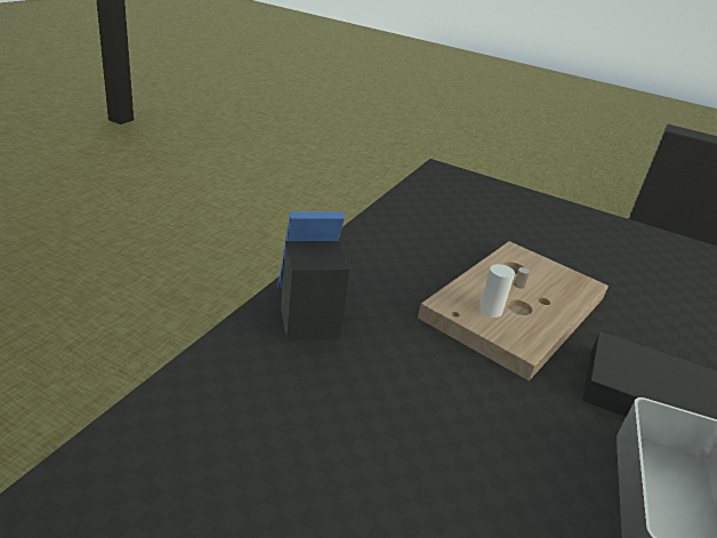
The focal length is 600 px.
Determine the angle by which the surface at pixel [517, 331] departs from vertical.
about 90 deg
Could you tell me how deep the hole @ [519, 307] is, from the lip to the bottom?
about 7 mm
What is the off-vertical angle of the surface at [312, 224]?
about 23 deg
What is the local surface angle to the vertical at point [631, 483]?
about 0 deg
